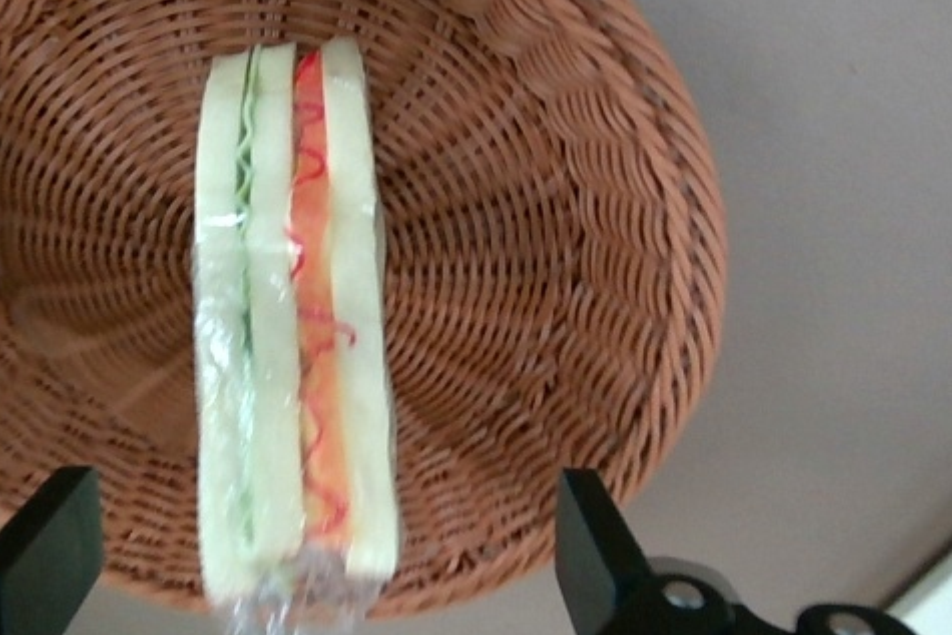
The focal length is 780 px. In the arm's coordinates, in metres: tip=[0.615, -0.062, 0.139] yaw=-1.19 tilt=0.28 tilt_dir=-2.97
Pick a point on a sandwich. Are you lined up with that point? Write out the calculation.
Sandwich: at (295, 339)
Spot straight below the gripper: (354, 358)
Gap right in the image ≈ -0.015 m
Gap up in the image ≈ 0.005 m
Image right, in the arm's axes = (cos(yaw), sin(yaw)) = (cos(-1.19), sin(-1.19)) = (0.372, -0.928)
Image up, in the arm's axes = (-sin(yaw), cos(yaw)) = (0.928, 0.372)
Move = gap right × image right + gap up × image up = -0.015 × (0.372, -0.928) + 0.005 × (0.928, 0.372) = (-0.001, 0.016) m
Goal = tip + move = (0.615, -0.062) + (-0.001, 0.016) = (0.614, -0.046) m
Distance to move = √((-0.001)² + 0.016²) = 0.016 m
Lined up (within 0.02 m)? 0.016 < 0.02, so yes
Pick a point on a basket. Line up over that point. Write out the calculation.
Basket: at (548, 159)
Spot straight below the gripper: (354, 358)
Gap right in the image ≈ 0.059 m
Gap up in the image ≈ 0.028 m
Image right, in the arm's axes = (cos(yaw), sin(yaw)) = (cos(-1.19), sin(-1.19)) = (0.372, -0.928)
Image up, in the arm's axes = (-sin(yaw), cos(yaw)) = (0.928, 0.372)
Move = gap right × image right + gap up × image up = 0.059 × (0.372, -0.928) + 0.028 × (0.928, 0.372) = (0.048, -0.044) m
Goal = tip + move = (0.615, -0.062) + (0.048, -0.044) = (0.663, -0.106) m
Distance to move = √(0.048² + (-0.044)²) = 0.065 m
Already lined up (within 0.02 m)? 0.065 ≥ 0.02, so no
